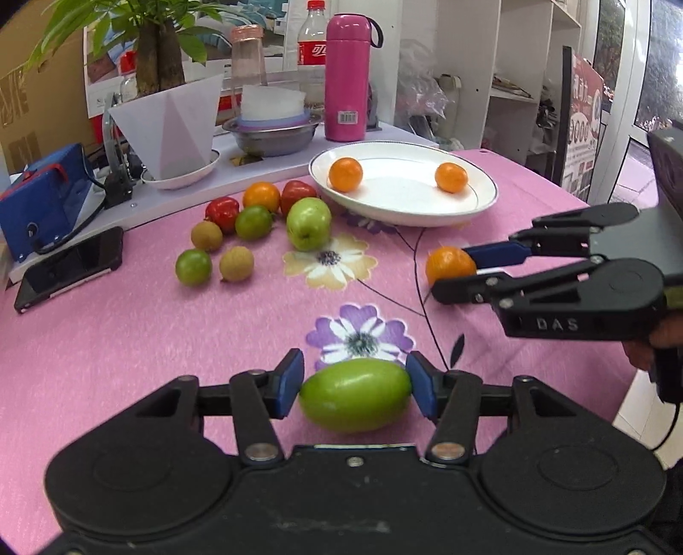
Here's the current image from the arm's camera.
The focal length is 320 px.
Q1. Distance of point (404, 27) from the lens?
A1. That's 63.0 cm.

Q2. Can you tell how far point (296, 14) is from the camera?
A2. That's 48.1 cm.

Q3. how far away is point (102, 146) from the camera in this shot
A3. It's 41.3 cm away.

